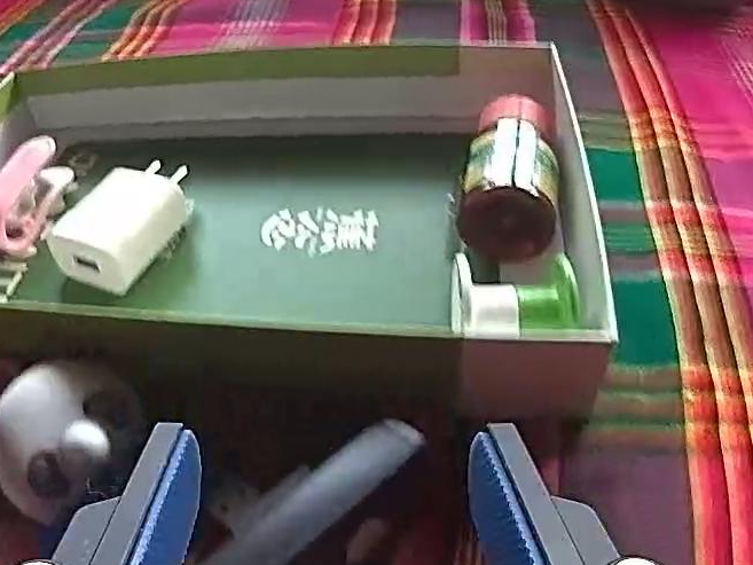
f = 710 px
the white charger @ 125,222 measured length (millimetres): 48
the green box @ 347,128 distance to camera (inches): 11.2
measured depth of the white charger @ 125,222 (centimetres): 22.5
